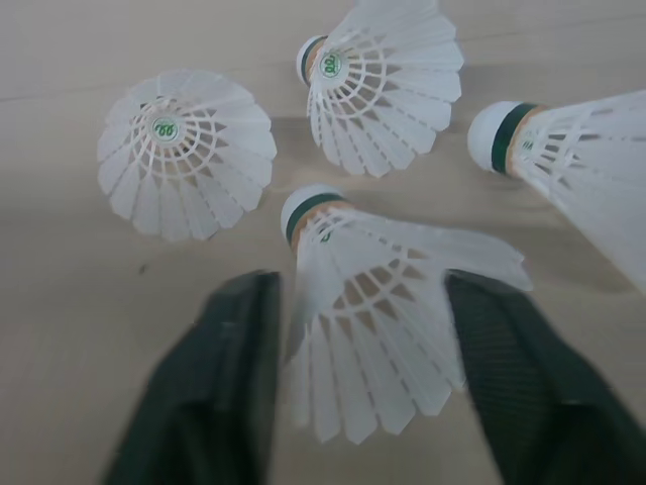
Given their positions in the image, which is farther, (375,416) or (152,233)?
(152,233)

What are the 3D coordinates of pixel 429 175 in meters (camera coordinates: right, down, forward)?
(0.042, -0.028, 0.162)

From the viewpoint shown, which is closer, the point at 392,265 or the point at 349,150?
the point at 392,265

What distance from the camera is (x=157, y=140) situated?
6.04 inches

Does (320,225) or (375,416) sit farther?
(320,225)

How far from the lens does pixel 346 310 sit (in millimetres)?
109

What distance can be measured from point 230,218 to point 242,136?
0.124 feet

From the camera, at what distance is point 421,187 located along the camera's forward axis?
160 millimetres

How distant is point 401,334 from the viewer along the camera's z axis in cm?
10.3

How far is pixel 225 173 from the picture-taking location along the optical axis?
0.16 meters

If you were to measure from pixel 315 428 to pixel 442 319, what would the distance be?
0.133ft

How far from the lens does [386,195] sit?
0.16m

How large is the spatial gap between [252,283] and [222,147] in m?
0.10

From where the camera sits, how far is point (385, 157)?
0.550 ft

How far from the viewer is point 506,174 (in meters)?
0.15

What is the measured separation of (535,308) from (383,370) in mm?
42

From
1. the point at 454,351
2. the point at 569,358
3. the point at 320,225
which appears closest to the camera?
the point at 569,358

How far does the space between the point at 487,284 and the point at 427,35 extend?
11.7cm

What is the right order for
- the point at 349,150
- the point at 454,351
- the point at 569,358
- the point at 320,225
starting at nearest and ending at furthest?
1. the point at 569,358
2. the point at 454,351
3. the point at 320,225
4. the point at 349,150

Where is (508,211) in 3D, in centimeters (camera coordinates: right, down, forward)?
(6.6, -1.1, 14.3)

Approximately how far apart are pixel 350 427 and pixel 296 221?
6.5 centimetres

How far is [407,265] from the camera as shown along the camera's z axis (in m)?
0.11

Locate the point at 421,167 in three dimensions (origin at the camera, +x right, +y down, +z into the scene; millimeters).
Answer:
(40, -32, 165)
